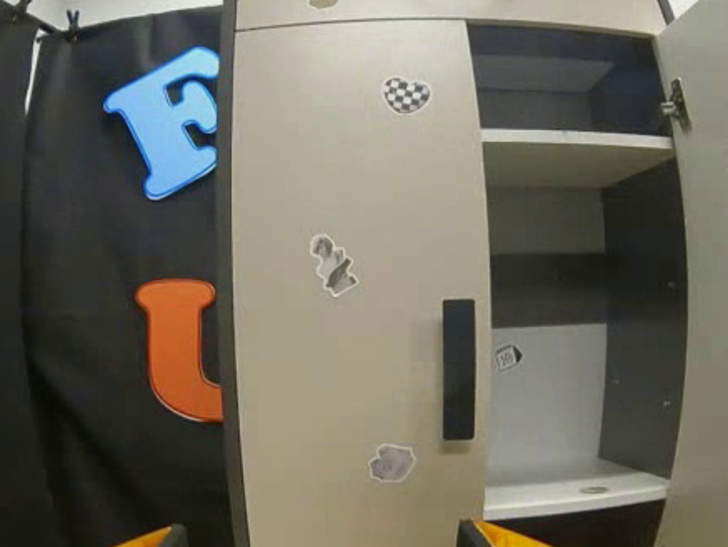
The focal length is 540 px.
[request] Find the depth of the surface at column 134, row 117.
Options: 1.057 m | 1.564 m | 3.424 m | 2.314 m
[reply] 1.057 m
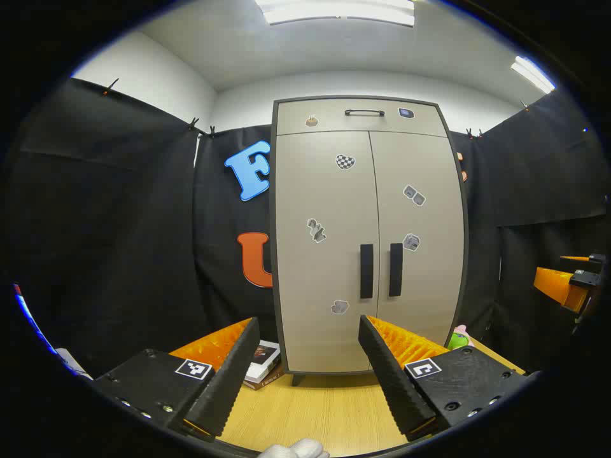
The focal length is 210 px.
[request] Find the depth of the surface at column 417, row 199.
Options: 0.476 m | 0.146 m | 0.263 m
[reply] 0.476 m
